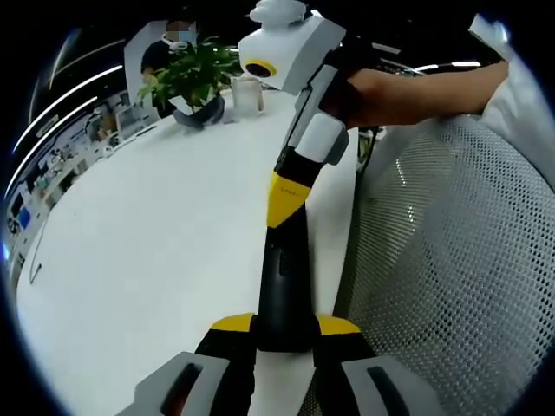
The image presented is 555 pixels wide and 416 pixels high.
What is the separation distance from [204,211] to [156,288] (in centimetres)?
10.9

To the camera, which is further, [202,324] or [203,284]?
[203,284]

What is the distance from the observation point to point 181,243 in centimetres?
17.7

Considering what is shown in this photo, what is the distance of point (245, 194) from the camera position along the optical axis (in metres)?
0.232

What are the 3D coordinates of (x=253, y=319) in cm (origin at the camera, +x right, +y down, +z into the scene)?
(-2.0, 5.5, 9.6)

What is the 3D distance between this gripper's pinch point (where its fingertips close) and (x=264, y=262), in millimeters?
34

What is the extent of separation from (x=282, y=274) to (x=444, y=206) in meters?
0.136

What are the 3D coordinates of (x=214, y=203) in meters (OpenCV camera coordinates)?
(-0.093, -0.028, 0.222)

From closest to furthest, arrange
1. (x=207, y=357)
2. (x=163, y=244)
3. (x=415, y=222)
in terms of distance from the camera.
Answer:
(x=207, y=357) < (x=415, y=222) < (x=163, y=244)

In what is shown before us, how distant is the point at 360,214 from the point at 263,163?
17.4 cm

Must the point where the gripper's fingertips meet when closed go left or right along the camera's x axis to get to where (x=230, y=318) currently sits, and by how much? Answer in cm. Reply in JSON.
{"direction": "left", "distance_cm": 3.1}

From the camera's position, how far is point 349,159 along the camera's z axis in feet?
0.996

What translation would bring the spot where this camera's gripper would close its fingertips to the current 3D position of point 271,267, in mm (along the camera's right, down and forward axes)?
(-9, -19, 7)

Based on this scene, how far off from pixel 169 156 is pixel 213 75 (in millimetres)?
343

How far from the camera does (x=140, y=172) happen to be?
0.312m

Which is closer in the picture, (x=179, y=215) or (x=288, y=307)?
(x=288, y=307)

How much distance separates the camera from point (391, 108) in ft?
0.363

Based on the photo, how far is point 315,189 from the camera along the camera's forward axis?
0.783 ft

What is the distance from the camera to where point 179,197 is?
0.768 feet

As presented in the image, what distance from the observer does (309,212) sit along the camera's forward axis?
20.7cm

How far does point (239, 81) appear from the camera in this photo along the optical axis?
1.370ft

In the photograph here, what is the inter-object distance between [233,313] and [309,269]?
0.233 feet

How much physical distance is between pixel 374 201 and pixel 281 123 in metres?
0.376

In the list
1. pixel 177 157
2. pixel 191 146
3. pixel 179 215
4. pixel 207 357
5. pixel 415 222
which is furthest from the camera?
pixel 191 146

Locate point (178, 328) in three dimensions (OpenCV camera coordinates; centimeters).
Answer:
(-9.1, 8.6, 11.6)

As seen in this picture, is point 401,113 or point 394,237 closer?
point 401,113

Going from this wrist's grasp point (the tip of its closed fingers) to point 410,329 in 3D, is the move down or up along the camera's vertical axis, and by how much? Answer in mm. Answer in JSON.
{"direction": "down", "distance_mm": 19}
